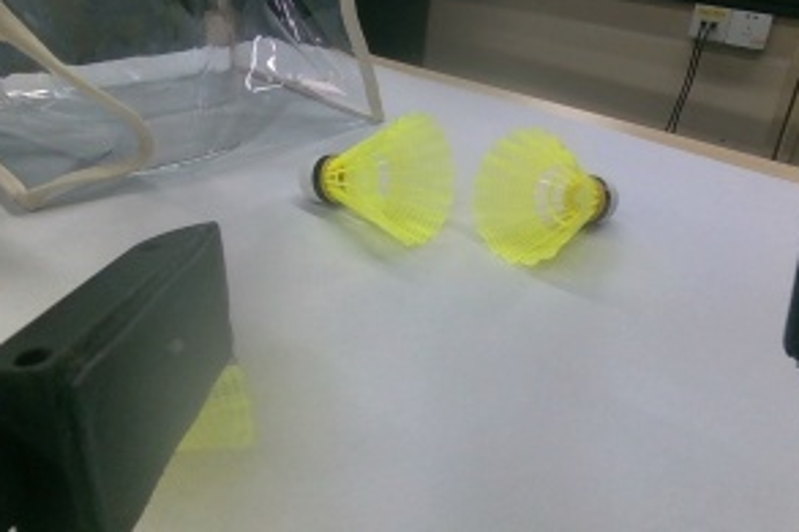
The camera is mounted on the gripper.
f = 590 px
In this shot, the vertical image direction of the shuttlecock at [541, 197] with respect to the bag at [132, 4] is down.
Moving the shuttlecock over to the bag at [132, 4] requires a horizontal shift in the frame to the left.
